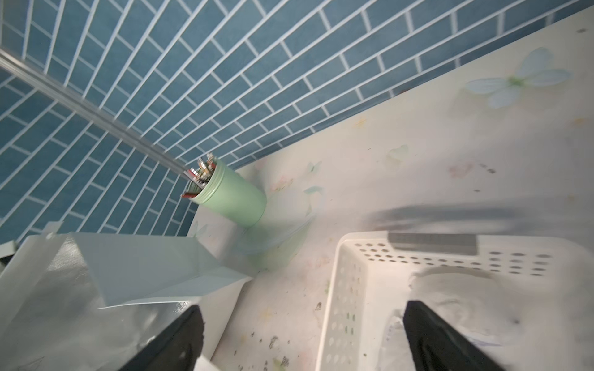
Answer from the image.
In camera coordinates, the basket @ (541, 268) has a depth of 0.194 m.
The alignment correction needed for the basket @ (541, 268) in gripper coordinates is 0.224 m right and 0.058 m down.
